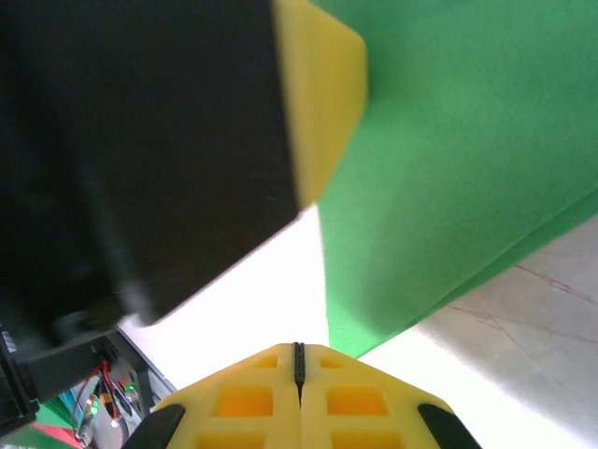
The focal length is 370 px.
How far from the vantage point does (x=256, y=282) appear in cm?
14.9

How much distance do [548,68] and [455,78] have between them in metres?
0.016

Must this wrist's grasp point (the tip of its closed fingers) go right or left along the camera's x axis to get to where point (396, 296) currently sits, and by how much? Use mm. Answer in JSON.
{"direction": "right", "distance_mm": 27}

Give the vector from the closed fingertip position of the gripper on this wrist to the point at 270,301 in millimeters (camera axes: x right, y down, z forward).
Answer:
(-11, -5, 54)

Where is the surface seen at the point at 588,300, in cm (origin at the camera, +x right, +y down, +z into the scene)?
(5.7, 1.5, 7.1)

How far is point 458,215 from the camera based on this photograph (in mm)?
84

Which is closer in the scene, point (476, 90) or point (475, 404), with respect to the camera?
point (476, 90)

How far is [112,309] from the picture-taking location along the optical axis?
0.216ft

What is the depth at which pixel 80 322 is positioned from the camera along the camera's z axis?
0.064 m

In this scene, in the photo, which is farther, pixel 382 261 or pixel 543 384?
pixel 382 261

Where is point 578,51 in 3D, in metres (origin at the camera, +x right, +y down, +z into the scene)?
(0.048, -0.029, 0.061)

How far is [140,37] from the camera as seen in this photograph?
0.143 ft

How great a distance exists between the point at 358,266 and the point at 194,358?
0.498 ft

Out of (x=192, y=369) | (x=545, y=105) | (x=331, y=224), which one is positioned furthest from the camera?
(x=192, y=369)

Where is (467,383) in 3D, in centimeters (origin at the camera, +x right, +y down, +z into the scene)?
(4.5, 4.1, 9.5)

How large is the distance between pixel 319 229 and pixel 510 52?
6.7 cm

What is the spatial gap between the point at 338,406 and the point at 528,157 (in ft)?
0.200

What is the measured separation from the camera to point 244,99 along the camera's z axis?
0.053 m

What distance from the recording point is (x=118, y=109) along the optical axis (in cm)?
4.6

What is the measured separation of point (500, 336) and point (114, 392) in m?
0.372

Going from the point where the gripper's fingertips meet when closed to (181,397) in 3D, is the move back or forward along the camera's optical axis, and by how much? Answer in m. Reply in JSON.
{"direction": "back", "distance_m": 0.026}

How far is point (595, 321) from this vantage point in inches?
2.80

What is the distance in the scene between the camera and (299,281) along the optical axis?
0.130 m

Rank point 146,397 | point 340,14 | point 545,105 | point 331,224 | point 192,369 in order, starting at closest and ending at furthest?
point 545,105, point 340,14, point 331,224, point 192,369, point 146,397

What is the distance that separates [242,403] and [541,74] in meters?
0.083

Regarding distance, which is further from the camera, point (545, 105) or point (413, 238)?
point (413, 238)

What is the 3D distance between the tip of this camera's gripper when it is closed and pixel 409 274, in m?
0.037
